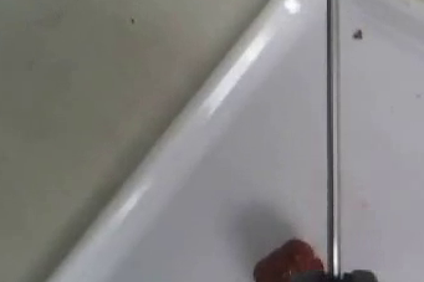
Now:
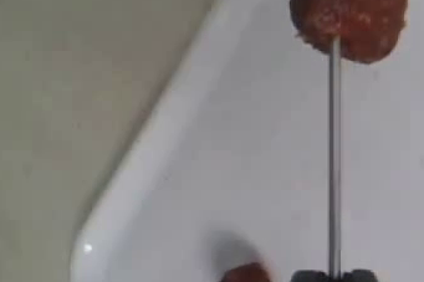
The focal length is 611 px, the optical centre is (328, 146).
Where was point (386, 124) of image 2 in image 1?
[374, 263]
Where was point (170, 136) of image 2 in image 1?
[112, 255]
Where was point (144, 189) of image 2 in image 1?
out of view
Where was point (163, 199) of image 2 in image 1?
out of view
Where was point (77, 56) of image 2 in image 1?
out of view
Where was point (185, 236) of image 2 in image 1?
out of view
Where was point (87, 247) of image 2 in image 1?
out of view
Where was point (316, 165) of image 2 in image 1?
out of view
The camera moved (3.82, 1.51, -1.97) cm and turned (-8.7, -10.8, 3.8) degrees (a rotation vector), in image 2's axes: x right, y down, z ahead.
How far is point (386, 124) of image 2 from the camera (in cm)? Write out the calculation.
Match in image 1: (374, 263)
Lens distortion: small
Corrected for the turn = (374, 263) rotated by (8.7, 10.8, -3.8) degrees = (496, 164)
Shift in x = 496 - 386 = 110 px
Pixels from centre = 496 - 328 = 168 px
Depth = (focal length * move right - pixels from centre * move ahead) / shift = (611 * 3.82 - 168 * (-1.97)) / 110 = (2334.02 - (-330.96)) / 110 = 2664.98 / 110 = 24.2 cm
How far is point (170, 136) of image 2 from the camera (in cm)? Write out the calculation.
Match in image 1: (112, 255)
Lens distortion: small
Corrected for the turn = (112, 255) rotated by (8.7, 10.8, -3.8) degrees = (241, 168)
Shift in x = 241 - 170 = 71 px
Pixels from centre = 241 - 328 = -87 px
Depth = (focal length * move right - pixels from centre * move ahead) / shift = (611 * 3.82 - (-87) * (-1.97)) / 71 = (2334.02 - 171.39) / 71 = 2162.63 / 71 = 30.5 cm
